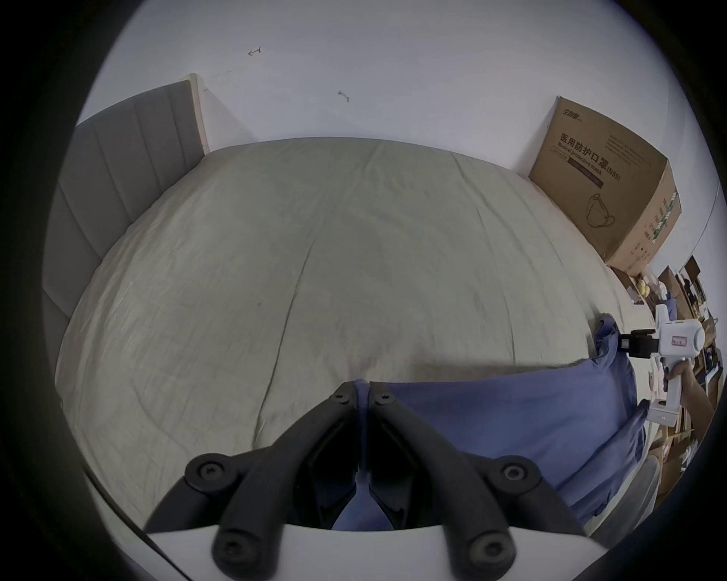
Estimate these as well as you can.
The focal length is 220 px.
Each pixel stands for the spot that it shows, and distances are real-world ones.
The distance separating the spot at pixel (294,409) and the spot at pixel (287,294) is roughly 12.7 cm.
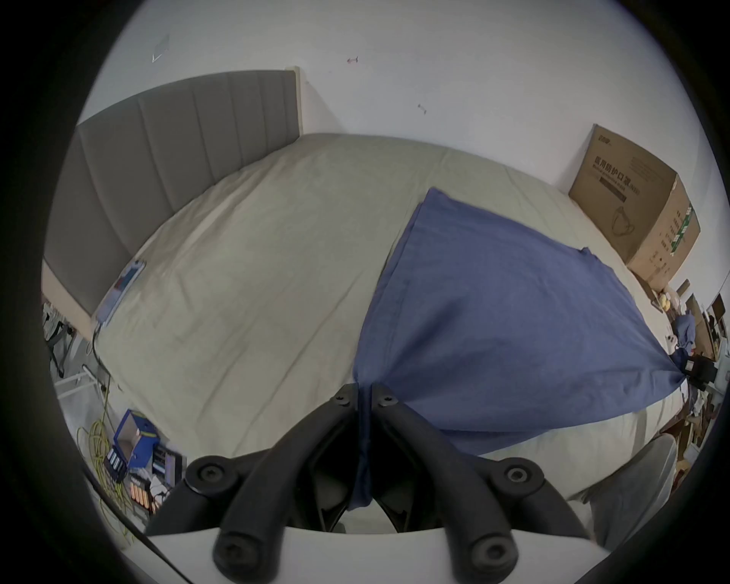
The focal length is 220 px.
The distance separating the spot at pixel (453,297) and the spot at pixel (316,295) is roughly 16.0 cm.
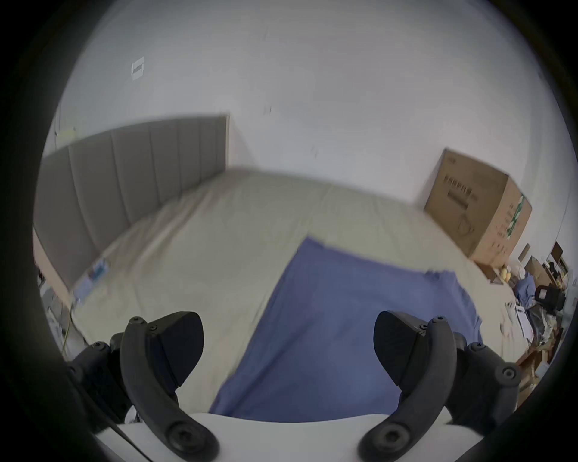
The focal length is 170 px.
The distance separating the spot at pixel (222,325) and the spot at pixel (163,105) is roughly 161.3 cm.
